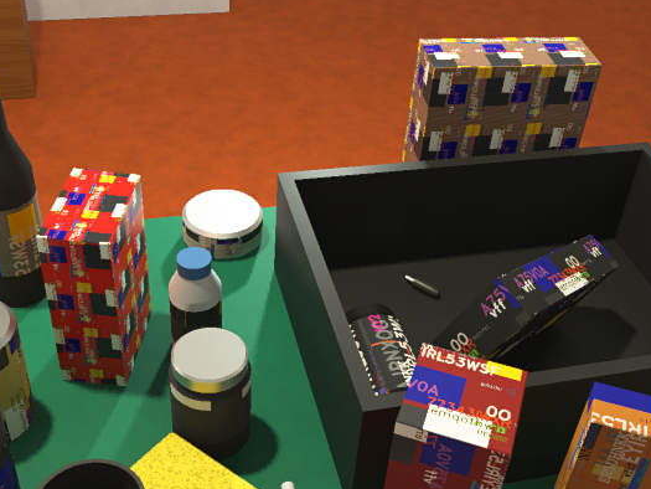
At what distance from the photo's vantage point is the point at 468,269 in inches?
36.73

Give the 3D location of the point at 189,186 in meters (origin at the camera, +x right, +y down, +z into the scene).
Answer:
(-0.369, -0.156, 2.389)

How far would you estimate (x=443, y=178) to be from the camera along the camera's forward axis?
0.880 m

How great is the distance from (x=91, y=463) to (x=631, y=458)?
0.355 m

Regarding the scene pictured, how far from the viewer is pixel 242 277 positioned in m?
0.904

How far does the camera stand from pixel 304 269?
30.18 inches

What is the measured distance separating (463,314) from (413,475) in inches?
8.72

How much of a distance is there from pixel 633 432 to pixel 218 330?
1.050ft

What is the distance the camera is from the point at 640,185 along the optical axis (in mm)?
933

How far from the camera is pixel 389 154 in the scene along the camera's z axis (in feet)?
8.467

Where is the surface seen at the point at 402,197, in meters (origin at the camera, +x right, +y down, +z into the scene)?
(0.077, -0.046, 0.883)

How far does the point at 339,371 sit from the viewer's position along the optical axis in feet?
2.224

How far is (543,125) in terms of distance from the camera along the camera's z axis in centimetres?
90.2

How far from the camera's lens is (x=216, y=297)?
30.49 inches

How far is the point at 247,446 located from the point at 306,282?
0.483ft

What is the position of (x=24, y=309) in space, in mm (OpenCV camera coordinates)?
(-290, 63, 847)

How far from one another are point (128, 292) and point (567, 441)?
38.4 cm
